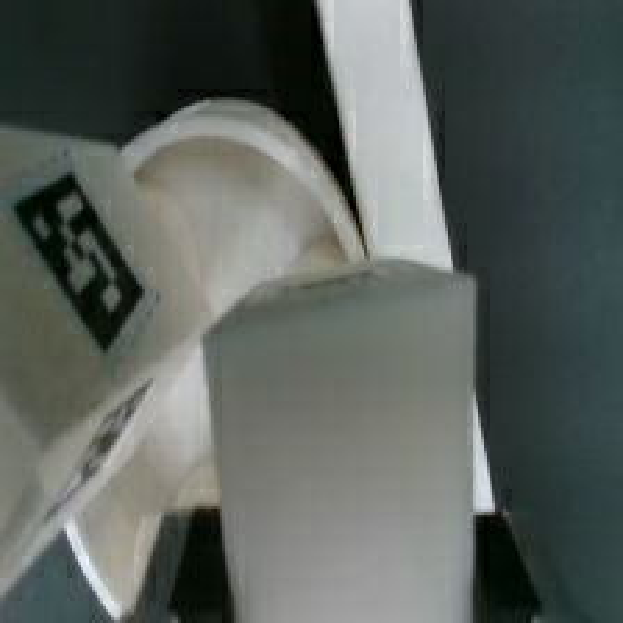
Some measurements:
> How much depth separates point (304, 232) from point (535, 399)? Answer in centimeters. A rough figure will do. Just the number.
2
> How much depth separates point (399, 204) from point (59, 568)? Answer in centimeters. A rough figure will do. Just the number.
5
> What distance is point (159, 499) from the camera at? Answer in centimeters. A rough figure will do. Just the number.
16
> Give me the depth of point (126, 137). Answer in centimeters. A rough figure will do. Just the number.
14
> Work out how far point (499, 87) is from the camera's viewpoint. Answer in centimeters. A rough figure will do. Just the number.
14
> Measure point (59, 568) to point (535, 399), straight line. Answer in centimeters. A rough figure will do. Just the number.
19
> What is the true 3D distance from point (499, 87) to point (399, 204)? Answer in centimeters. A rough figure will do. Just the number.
5
